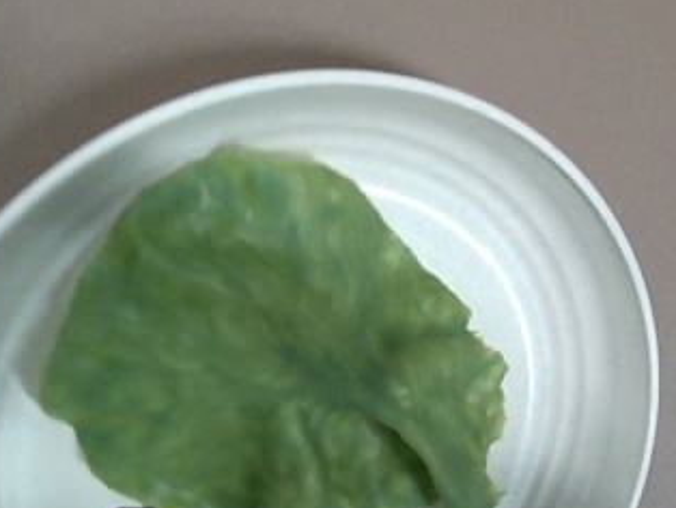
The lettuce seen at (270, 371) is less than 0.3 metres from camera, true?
Yes.

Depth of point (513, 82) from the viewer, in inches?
~9.1 inches.

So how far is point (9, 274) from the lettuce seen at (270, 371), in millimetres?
~64 millimetres.

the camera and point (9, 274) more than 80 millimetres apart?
Yes.

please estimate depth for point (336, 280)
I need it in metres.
~0.215 metres.

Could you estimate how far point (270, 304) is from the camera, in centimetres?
~21.0 centimetres.

